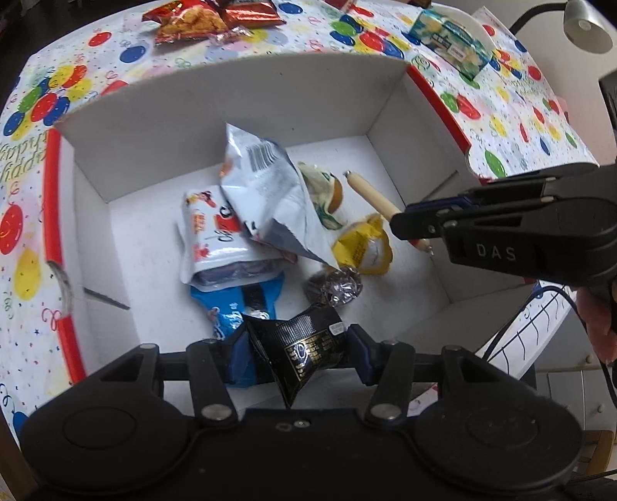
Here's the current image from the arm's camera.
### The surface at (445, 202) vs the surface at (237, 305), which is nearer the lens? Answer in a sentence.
Between the surface at (445, 202) and the surface at (237, 305), the lens is nearest to the surface at (445, 202).

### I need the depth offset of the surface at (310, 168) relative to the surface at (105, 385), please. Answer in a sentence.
The depth of the surface at (310, 168) minus the depth of the surface at (105, 385) comes out to 0.137 metres.

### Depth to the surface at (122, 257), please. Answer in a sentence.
Relative to the camera, the surface at (122, 257) sits at a depth of 0.204 metres.

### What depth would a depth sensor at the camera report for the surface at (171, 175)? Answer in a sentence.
The surface at (171, 175) appears at a camera distance of 0.225 metres.

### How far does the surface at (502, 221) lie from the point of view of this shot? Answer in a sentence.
Seen from the camera, the surface at (502, 221) lies at a depth of 0.100 metres.

